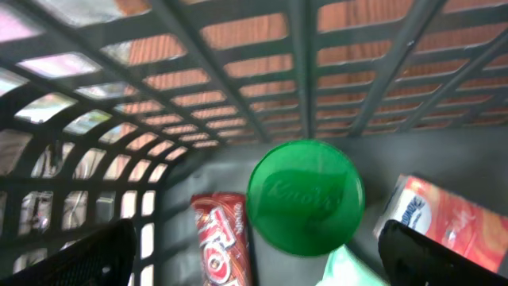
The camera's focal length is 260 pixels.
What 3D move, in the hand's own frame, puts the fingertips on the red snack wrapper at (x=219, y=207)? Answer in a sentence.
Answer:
The hand-frame displacement from the fingertips to the red snack wrapper at (x=219, y=207) is 30 mm left, 71 mm down and 99 mm forward.
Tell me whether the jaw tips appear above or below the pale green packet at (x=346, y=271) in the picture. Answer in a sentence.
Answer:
The jaw tips appear above the pale green packet at (x=346, y=271) in the picture.
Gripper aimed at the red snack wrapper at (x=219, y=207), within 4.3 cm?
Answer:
no
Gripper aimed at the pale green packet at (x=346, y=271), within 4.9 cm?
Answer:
no
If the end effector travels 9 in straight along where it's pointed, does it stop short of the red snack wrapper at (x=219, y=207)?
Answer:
no
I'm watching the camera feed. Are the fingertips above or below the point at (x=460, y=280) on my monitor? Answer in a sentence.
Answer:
In the image, the fingertips are above the point at (x=460, y=280).
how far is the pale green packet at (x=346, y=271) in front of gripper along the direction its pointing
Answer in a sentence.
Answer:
Projected onto the approach axis, the distance from the fingertips to the pale green packet at (x=346, y=271) comes to 58 mm.
